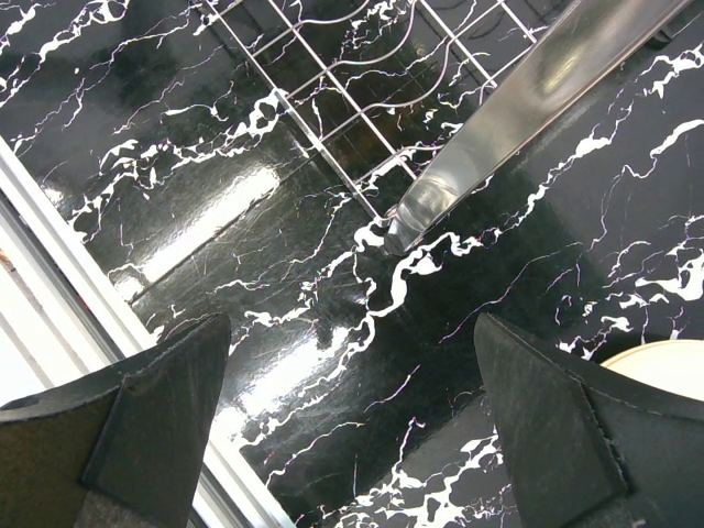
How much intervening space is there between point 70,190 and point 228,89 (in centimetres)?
15.1

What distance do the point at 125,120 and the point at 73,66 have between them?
2.57 inches

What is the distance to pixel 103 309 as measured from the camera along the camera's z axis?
0.34 meters

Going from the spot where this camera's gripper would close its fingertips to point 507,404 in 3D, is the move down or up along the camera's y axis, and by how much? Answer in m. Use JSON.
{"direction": "down", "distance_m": 0.018}

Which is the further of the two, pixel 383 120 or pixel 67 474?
pixel 383 120

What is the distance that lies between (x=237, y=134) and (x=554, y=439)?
319 millimetres

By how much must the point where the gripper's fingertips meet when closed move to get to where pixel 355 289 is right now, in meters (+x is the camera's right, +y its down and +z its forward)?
(0.001, -0.003, 0.181)

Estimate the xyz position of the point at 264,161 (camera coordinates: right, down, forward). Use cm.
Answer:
(-7.2, -8.5, 33.9)

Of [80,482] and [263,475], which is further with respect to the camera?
[263,475]

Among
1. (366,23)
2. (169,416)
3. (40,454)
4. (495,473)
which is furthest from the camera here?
(366,23)

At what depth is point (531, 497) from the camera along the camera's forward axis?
4.03 inches

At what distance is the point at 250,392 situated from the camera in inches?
12.96

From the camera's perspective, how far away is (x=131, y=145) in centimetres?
34.4

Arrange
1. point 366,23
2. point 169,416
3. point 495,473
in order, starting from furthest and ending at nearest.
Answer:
1. point 366,23
2. point 495,473
3. point 169,416

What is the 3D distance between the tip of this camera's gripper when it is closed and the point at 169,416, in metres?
0.07

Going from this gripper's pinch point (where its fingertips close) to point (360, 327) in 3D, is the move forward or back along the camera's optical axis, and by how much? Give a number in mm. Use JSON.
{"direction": "forward", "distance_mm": 179}

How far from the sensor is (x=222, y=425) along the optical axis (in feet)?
1.08

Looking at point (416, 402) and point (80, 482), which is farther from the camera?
point (416, 402)

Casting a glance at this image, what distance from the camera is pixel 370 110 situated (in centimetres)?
33.7

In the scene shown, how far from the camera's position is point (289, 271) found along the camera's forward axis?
333mm

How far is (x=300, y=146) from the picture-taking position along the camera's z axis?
13.31 inches

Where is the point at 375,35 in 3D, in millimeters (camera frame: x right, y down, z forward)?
(15, -185, 341)

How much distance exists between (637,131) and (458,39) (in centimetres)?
15.6

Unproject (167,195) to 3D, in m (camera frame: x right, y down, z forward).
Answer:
(-0.150, -0.058, 0.340)

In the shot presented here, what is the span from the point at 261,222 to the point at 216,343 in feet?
0.70

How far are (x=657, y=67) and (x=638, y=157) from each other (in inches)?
2.87

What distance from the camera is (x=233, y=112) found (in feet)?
1.12
